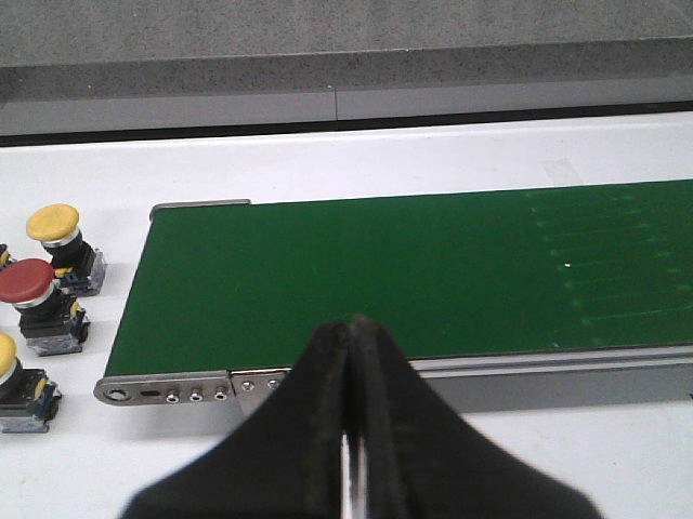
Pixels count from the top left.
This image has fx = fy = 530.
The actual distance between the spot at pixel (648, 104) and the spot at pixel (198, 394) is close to 57.2cm.
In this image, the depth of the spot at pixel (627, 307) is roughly 34.2cm.
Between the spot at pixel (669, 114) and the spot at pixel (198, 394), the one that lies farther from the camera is the spot at pixel (669, 114).
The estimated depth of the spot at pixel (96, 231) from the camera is 50.5cm.
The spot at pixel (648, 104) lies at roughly 60.8cm from the camera.
